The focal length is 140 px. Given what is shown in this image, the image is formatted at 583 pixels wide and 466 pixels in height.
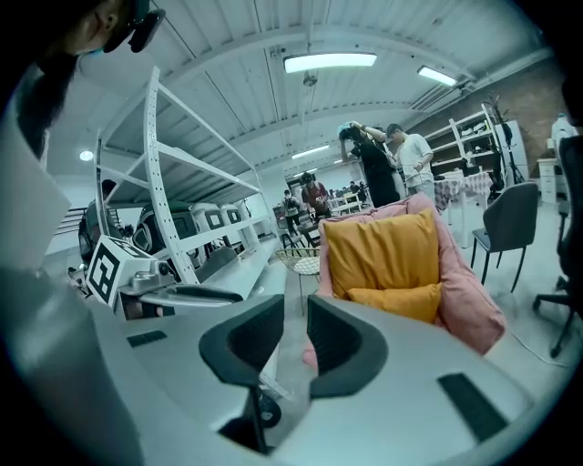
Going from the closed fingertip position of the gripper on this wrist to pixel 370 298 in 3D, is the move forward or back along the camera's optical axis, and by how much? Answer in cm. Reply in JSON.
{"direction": "forward", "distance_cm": 32.5}

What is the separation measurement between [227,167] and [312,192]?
1.405 m

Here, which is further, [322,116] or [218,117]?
[322,116]

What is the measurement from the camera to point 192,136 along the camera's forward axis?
822 mm

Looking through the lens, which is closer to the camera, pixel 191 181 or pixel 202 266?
pixel 191 181

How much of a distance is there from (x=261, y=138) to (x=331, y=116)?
5.616 ft

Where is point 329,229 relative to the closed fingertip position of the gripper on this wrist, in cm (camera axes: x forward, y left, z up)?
(52.4, -15.9, 5.2)

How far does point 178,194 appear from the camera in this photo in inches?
35.15

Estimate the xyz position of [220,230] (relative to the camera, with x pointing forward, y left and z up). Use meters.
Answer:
(0.690, 0.411, -0.006)

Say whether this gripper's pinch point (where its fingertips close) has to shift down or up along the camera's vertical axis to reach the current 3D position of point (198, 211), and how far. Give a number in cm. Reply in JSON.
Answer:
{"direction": "up", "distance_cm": 17.6}

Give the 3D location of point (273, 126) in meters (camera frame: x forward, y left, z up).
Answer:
(2.502, 0.489, 2.211)

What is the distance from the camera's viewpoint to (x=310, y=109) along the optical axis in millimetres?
2355

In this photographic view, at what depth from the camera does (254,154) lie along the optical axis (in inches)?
144.45

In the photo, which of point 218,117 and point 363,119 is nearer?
point 218,117

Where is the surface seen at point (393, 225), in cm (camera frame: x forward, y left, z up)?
(50.7, -40.3, 1.8)

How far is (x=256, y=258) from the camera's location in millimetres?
1393

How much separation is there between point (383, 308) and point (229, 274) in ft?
3.918

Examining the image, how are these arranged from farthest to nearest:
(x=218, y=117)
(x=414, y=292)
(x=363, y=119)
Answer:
(x=363, y=119), (x=218, y=117), (x=414, y=292)

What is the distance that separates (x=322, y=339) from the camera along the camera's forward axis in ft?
0.279

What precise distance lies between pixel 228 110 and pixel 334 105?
2.193 meters

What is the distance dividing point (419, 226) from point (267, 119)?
3109 mm

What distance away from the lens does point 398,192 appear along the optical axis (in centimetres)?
127.2

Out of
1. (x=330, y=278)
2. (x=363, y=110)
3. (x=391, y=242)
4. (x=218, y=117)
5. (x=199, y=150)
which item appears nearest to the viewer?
(x=391, y=242)

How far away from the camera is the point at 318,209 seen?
2.354m

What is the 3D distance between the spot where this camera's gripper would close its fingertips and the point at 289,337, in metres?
1.223

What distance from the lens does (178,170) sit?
23.35 inches

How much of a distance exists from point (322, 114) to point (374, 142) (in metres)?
2.123
